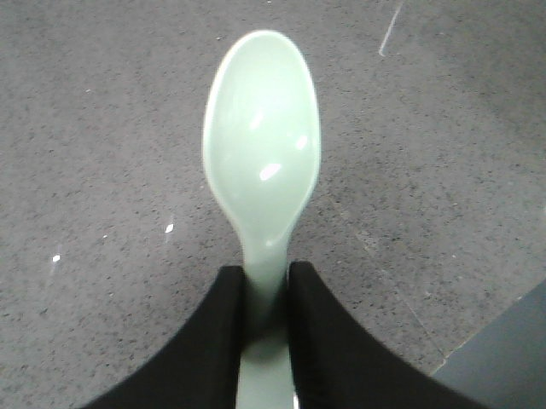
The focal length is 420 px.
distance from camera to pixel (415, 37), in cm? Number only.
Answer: 51.5
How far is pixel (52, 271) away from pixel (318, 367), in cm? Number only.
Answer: 37.9
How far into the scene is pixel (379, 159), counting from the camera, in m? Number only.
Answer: 0.445
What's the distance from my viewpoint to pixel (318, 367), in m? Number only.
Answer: 0.072
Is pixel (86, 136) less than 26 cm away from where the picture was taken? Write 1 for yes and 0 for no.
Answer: 0
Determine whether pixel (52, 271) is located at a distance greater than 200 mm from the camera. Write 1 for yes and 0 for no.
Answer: 1
